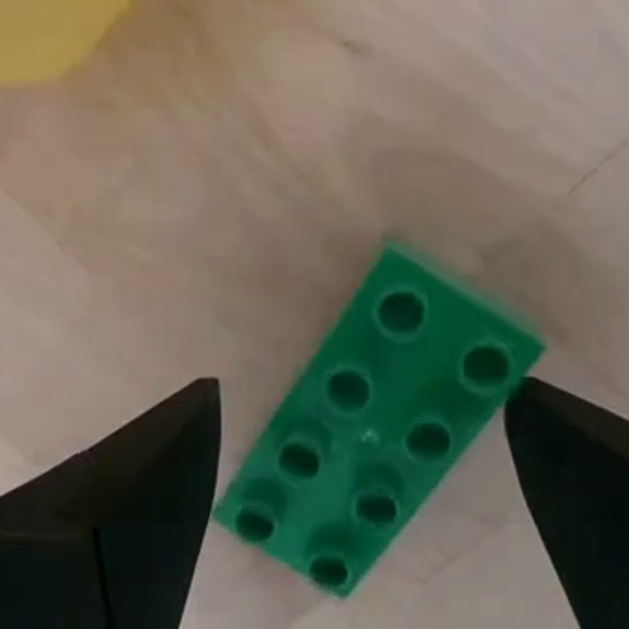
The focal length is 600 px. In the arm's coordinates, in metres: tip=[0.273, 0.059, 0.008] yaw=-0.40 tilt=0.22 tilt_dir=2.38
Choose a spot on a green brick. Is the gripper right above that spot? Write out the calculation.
Green brick: at (377, 438)
Where the gripper would land: (360, 400)
Error right in the image ≈ 0.003 m
Error up in the image ≈ -0.004 m
Image right, in the arm's axes = (cos(yaw), sin(yaw)) = (cos(-0.40), sin(-0.40)) = (0.921, -0.389)
Image up, in the arm's axes = (-sin(yaw), cos(yaw)) = (0.389, 0.921)
Move = error right * image right + error up * image up = 0.003 * (0.921, -0.389) + (-0.004) * (0.389, 0.921) = (0.001, -0.005) m
Goal = tip + move = (0.273, 0.059) + (0.001, -0.005) = (0.274, 0.054) m
Distance to move = sqrt(0.001^2 + (-0.005)^2) = 0.005 m
Lined up (within 0.02 m)? 0.005 < 0.02, so yes
